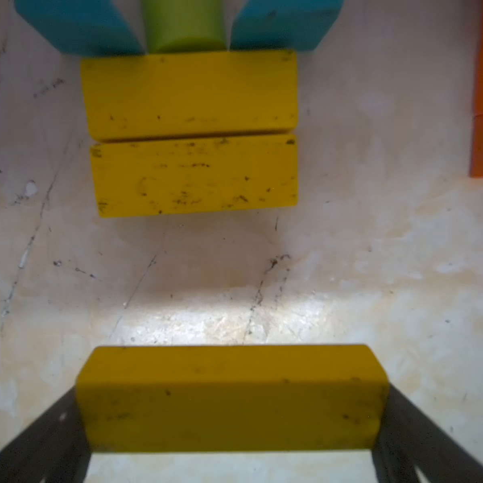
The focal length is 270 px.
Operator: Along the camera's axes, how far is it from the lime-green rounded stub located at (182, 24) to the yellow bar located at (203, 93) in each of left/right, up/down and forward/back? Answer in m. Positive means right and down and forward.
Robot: +0.008, +0.023, +0.005
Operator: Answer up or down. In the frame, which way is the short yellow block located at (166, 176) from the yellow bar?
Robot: down
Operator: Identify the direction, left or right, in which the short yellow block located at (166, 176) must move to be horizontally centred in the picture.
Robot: right
